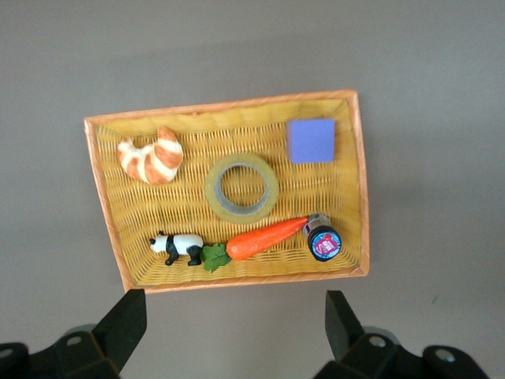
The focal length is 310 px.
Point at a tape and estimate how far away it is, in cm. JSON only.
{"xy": [232, 212], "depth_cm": 47.7}
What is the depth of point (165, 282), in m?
0.50
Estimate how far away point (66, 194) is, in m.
0.53
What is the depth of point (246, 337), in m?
0.58
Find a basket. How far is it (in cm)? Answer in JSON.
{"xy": [211, 130], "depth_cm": 49.4}
